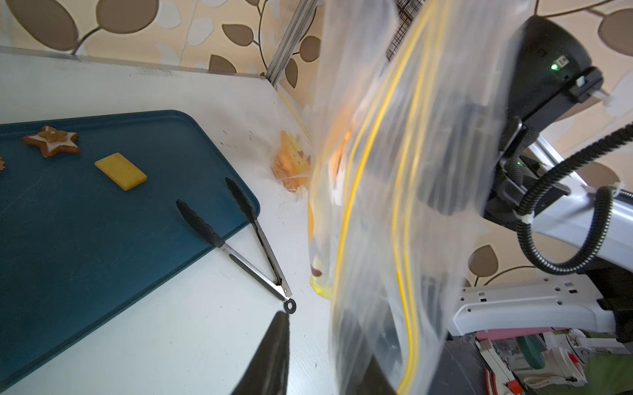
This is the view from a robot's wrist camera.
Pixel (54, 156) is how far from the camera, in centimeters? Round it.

30 centimeters.

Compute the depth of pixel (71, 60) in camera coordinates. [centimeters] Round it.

38 centimeters.

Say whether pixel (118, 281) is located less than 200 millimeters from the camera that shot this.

No.

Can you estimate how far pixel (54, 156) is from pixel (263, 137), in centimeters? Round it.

37 centimeters.

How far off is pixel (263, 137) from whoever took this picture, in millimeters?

581 millimeters.

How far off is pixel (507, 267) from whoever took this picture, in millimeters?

609 millimeters.

